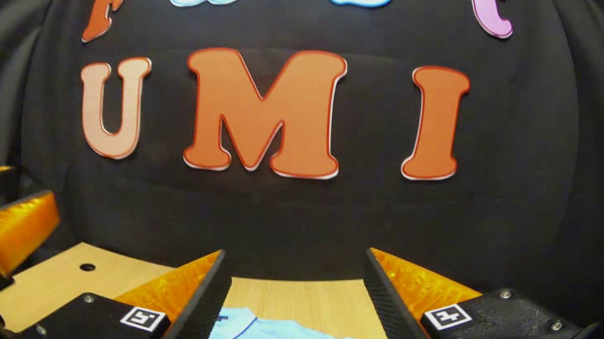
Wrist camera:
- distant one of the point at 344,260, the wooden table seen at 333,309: The point at 344,260
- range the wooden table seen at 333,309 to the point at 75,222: 792 millimeters
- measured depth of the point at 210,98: 525 millimeters
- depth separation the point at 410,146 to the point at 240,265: 92 millimeters
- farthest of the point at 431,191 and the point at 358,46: The point at 431,191
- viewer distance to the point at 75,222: 581 millimeters
